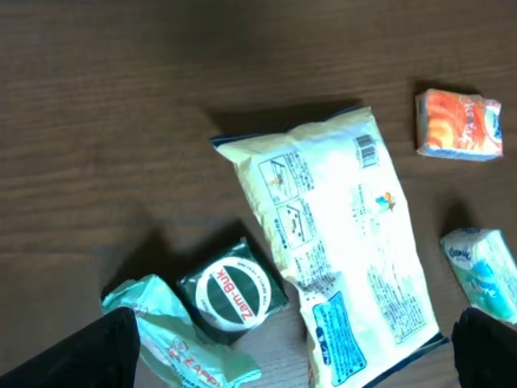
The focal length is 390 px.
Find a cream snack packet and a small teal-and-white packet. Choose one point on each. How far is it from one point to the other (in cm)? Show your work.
Cream snack packet: pixel (339, 260), depth: about 28.9 cm
Small teal-and-white packet: pixel (489, 273), depth: about 29.6 cm
Gap across the image: about 11.8 cm
Depth gap = 29.6 - 28.9 = 0.7 cm
Straight-line distance = sqrt(gap across the image^2 + depth gap^2) = sqrt(11.8^2 + 0.7^2) = 11.8 cm
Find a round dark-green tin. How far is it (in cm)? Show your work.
Position in the image: (227, 295)
Edges: (209, 259), (254, 327)
Span in the image = sqrt((254 - 209)^2 + (327 - 259)^2) = 82 px
Actual span: about 6.2 cm
Distance = focal length * actual span / span in the image = 390 * 6.2 / 82 = 29.5 cm
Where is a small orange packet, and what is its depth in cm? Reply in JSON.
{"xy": [458, 123], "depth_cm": 31.5}
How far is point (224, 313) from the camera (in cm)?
28.6
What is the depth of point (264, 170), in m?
0.257
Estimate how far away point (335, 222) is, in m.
0.281
